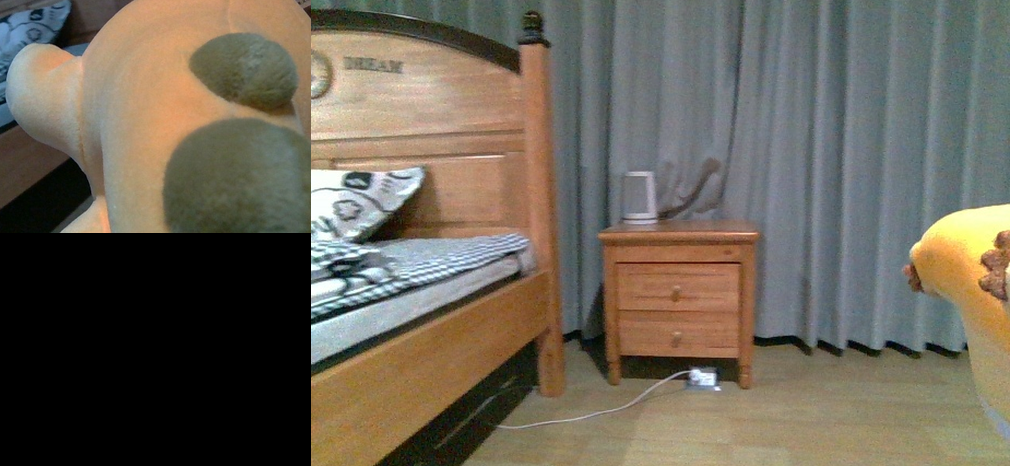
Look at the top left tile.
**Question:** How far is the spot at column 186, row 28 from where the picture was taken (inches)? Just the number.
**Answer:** 4

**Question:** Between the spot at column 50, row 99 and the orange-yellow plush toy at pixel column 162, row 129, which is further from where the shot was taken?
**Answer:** spot at column 50, row 99

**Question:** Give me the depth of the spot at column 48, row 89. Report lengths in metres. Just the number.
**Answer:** 0.13

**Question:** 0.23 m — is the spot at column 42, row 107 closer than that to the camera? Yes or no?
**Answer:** Yes.

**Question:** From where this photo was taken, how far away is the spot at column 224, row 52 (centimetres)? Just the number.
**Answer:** 7

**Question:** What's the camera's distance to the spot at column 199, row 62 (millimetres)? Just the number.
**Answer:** 70

